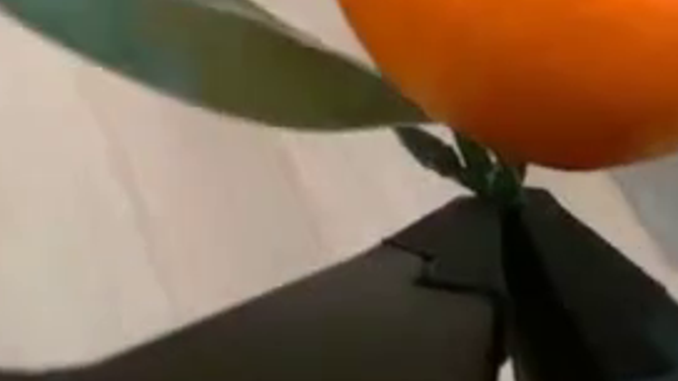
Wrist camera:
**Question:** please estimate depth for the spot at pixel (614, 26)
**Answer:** 6.7 centimetres

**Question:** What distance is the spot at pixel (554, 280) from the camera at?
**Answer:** 7.7 centimetres

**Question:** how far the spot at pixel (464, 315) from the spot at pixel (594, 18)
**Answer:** 2.8 centimetres

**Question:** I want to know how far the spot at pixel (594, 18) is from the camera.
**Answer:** 6.7 centimetres

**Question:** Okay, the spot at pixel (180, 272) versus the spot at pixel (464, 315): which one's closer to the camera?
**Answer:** The spot at pixel (464, 315)

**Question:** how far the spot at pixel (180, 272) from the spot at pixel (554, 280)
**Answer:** 15.6 centimetres

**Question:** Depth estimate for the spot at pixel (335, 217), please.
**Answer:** 22.6 centimetres

